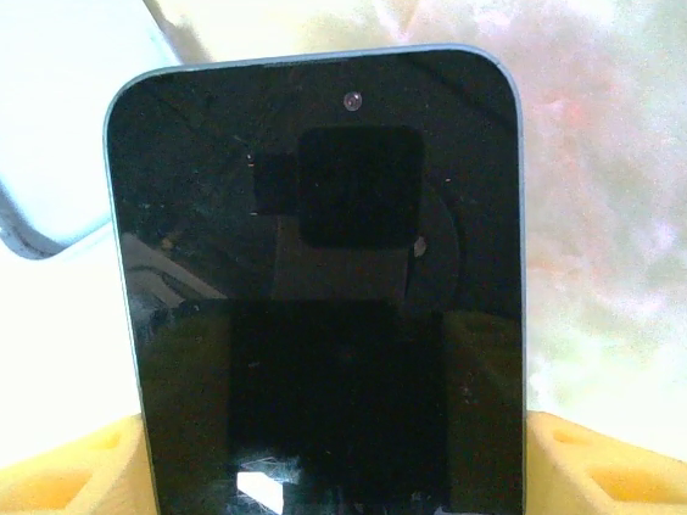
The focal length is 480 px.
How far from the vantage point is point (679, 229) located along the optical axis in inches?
6.23

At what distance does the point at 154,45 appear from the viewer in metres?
0.140

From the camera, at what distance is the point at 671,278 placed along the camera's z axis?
0.525 feet

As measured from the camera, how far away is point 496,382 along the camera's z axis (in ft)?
0.277

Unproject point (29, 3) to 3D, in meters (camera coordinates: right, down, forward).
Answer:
(-0.092, -0.075, 0.135)

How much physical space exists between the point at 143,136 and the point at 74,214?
0.082m

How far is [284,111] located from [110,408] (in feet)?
0.414

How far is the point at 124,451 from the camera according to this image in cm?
7.6

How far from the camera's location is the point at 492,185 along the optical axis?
80 mm

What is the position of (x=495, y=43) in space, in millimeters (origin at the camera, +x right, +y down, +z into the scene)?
(47, -66, 147)

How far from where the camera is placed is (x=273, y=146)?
79mm

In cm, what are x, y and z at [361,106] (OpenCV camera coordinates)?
(0.3, -2.5, 7.8)

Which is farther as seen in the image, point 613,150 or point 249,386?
point 613,150

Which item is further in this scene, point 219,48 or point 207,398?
point 219,48

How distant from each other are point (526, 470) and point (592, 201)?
10.3 cm

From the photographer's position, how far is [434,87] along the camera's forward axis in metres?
0.078

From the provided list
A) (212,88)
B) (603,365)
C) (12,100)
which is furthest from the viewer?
(603,365)

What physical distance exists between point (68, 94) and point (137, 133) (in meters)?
0.082

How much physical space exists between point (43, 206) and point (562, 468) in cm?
15.2

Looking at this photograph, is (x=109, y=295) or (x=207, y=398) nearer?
(x=207, y=398)

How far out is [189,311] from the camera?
82mm

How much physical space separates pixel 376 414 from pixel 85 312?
111 mm

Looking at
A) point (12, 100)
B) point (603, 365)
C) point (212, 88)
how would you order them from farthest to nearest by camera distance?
1. point (603, 365)
2. point (12, 100)
3. point (212, 88)
